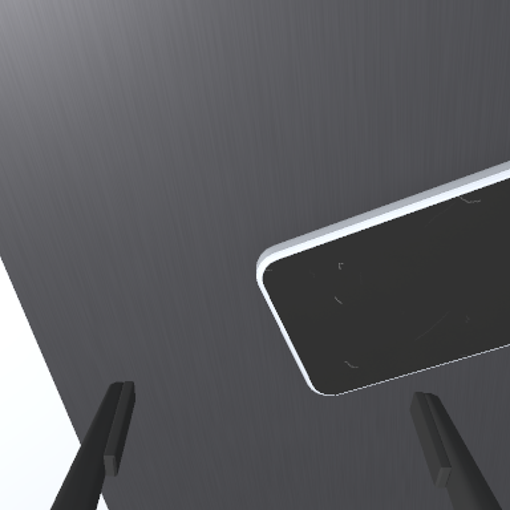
For alignment with the spot at pixel (367, 469), how should the TCP move across and up or down in its own frame?
Right by 4.9 cm, down by 11.4 cm.
Give the along-axis distance from the fingertip plane to the phone at (433, 274).
5.9 cm.
Robot, how far are your fingertips from the spot at pixel (94, 287)?
9.3 cm.
how far sideways is the phone at (433, 274) from the tool tip
Right by 5.7 cm.
